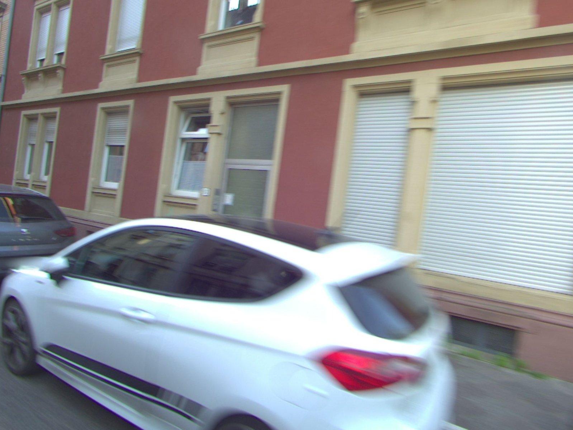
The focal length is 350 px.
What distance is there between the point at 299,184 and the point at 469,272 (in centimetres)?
290

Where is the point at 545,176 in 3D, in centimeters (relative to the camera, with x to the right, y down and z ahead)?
(327, -46, 446)

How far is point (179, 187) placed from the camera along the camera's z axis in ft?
26.8

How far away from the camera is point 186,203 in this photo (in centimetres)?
743

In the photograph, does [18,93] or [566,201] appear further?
[18,93]

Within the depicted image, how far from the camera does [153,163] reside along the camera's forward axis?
8.10 m

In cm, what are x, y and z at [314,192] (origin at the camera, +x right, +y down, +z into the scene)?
(46, -36, 593)

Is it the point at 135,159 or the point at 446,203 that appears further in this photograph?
the point at 135,159

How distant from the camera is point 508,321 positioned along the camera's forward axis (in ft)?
14.1

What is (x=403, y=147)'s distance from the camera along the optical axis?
5454mm

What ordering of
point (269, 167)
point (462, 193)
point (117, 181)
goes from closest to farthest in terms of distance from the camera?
point (462, 193), point (269, 167), point (117, 181)

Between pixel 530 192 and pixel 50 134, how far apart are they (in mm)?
12423

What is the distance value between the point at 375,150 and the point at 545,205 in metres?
2.38

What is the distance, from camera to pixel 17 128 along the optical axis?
11.8 metres

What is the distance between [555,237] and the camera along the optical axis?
14.3 feet

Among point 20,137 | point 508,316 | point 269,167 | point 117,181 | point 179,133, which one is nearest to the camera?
point 508,316

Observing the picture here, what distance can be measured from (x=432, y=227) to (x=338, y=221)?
1405 mm

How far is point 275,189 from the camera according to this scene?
6.32 meters

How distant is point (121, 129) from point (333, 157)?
243 inches

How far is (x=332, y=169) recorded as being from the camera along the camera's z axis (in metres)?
5.78

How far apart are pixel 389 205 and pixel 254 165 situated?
2716 mm

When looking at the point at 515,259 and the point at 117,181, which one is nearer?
the point at 515,259

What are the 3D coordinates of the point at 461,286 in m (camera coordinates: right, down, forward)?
(2.32, 0.91, 4.65)
